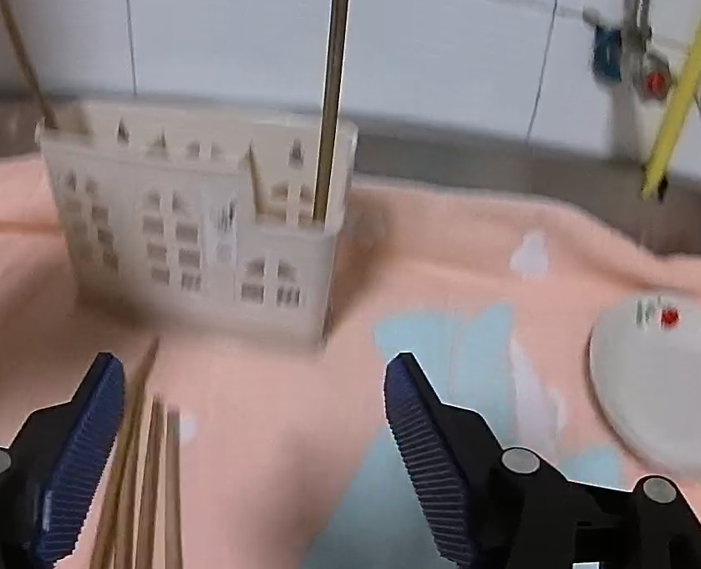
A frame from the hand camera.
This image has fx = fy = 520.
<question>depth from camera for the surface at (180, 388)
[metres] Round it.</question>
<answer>0.31 metres</answer>
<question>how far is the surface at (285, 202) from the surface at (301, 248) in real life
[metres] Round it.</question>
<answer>0.06 metres</answer>
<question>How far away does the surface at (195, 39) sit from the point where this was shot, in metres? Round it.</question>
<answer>0.35 metres</answer>
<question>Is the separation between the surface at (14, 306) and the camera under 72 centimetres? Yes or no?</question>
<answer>yes</answer>
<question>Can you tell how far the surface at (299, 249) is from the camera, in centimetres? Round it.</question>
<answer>29 centimetres</answer>
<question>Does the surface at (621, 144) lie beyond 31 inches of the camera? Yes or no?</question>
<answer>no</answer>
